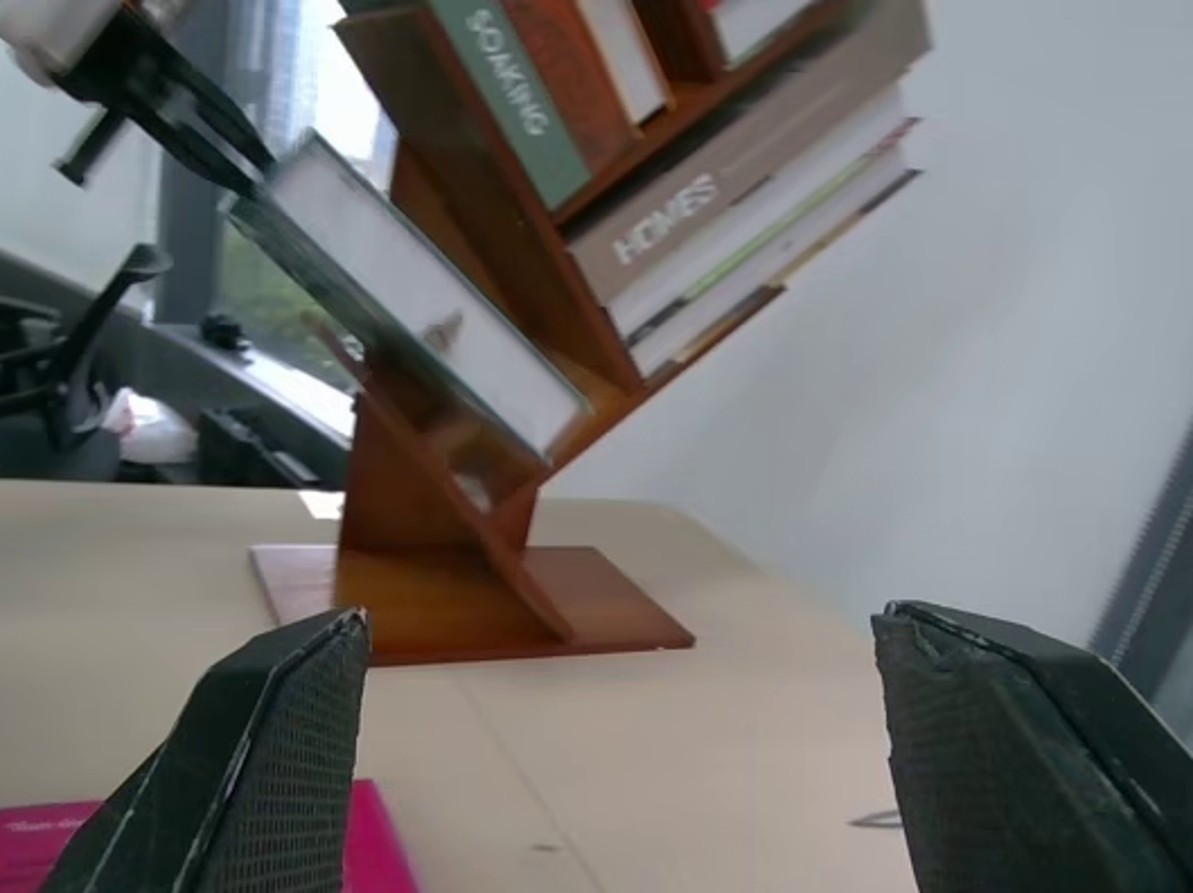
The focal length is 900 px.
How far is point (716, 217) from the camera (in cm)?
42.8
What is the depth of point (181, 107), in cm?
39.6
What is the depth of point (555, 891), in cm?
37.4
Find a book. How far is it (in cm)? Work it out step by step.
Position in the image: (407, 280)
Opposite edges: (270, 173), (554, 440)
Apparent span = sqrt((554 - 270)**2 + (440 - 173)**2) = 390 px
Physical span ~ 18.9 cm
Depth = focal length * physical span / apparent span = 900 * 18.9 / 390 = 43.6 cm
